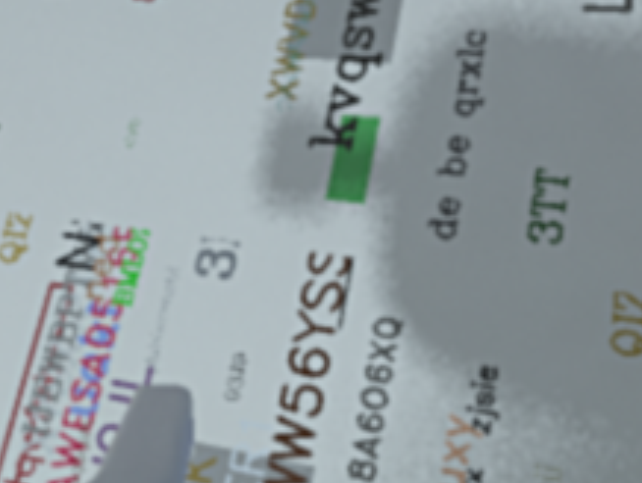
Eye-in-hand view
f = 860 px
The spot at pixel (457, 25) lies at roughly 22.8 cm from the camera.
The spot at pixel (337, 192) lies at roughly 22.2 cm from the camera.
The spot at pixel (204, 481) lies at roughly 20.9 cm from the camera.
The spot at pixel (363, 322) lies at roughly 21.1 cm from the camera.
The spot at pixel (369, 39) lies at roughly 23.3 cm from the camera.
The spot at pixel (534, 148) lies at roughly 21.3 cm from the camera.
